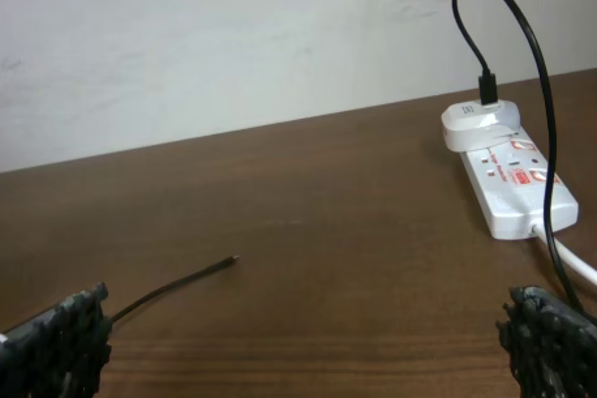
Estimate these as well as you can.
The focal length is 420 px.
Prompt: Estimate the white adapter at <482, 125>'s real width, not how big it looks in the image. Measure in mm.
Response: 44 millimeters.

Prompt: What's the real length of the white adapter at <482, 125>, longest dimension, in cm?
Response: 7.1 centimeters.

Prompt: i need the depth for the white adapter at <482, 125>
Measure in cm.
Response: 39.4 centimeters.

